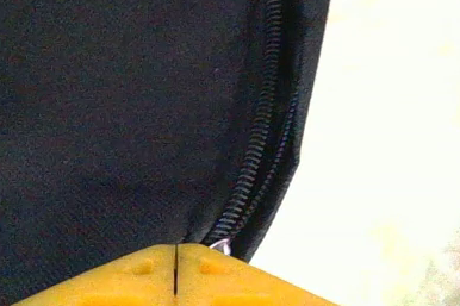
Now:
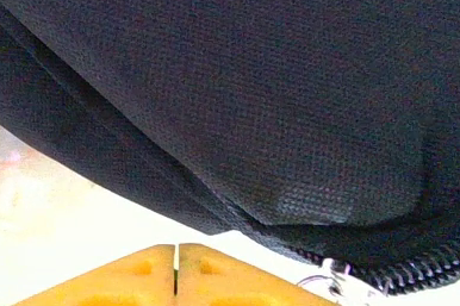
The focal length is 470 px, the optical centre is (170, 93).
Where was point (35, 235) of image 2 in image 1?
out of view
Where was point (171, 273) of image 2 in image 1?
on the gripper
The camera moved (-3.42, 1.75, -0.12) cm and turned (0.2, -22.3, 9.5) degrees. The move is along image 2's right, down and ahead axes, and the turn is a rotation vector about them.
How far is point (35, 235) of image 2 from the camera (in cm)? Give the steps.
Match in image 1: out of view, so can't triangulate
Estimated depth ≈ 15.7 cm
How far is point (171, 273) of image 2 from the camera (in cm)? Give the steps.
Match in image 1: it moves with the camera, so can't triangulate
Estimated depth ≈ 7.6 cm
